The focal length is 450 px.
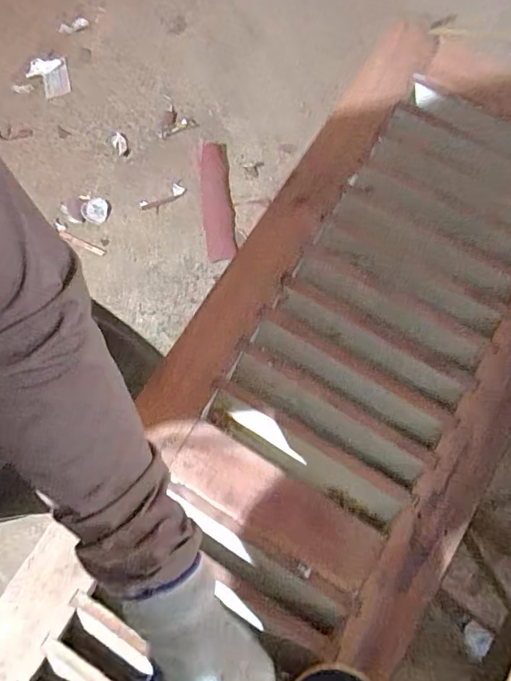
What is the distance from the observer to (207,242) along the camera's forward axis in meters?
1.392

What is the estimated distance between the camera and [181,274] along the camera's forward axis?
1360mm

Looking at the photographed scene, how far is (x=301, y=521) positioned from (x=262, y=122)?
1394mm

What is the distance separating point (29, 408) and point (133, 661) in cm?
28.6

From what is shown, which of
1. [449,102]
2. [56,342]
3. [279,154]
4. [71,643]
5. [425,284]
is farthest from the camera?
[279,154]

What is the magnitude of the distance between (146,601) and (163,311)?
1108 mm

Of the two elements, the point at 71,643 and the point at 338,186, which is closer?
the point at 71,643

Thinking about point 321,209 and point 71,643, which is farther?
point 321,209

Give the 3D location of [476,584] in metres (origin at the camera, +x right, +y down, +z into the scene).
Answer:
(0.480, 0.531, 0.987)

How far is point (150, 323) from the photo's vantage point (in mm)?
1327

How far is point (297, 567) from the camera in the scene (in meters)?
0.409

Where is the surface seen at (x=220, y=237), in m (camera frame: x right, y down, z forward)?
(-0.107, -0.316, 1.396)

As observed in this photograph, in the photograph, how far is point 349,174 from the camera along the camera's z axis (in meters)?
0.508

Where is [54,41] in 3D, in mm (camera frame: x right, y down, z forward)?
(-761, -1129, 1717)

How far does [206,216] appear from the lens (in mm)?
1421

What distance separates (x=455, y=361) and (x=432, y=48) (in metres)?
0.381

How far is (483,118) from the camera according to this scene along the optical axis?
20.93 inches

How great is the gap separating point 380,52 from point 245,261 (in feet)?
1.086

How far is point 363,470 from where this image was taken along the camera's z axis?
0.439m

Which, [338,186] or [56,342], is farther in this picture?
[338,186]

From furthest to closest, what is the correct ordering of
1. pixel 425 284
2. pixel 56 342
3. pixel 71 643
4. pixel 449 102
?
pixel 449 102 → pixel 425 284 → pixel 71 643 → pixel 56 342

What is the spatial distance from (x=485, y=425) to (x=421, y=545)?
0.415 ft

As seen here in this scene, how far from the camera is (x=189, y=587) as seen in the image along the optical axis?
276 mm
